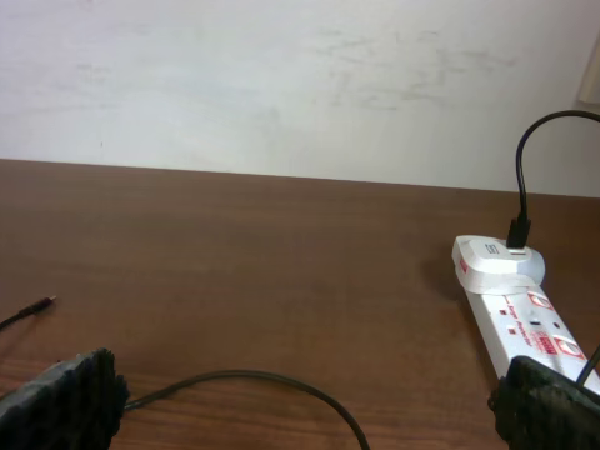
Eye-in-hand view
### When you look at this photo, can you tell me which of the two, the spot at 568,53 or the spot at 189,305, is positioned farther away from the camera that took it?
spot at 568,53

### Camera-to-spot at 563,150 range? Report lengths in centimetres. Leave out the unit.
57.9

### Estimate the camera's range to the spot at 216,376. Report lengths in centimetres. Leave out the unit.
30.0

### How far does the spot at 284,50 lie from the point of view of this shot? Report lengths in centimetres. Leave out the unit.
54.1

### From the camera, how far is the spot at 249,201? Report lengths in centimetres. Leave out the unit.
55.1

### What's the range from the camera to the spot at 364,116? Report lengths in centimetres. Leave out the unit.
57.5

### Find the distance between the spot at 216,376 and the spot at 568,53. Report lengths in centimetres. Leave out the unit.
57.0

